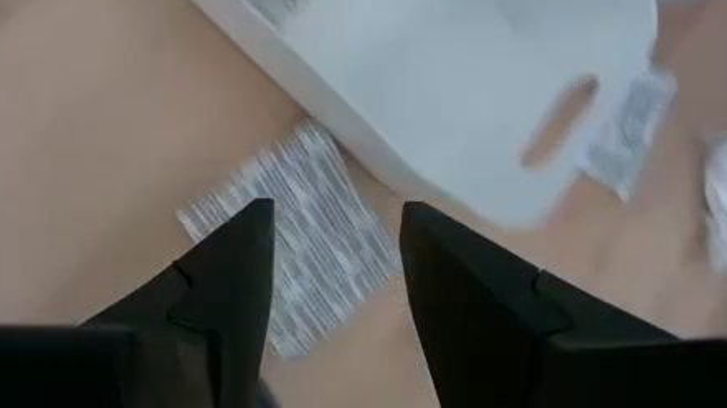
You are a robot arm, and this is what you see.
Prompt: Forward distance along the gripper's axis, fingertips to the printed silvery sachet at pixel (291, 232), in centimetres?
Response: 13.3 cm

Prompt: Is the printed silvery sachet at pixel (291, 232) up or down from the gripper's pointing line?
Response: down

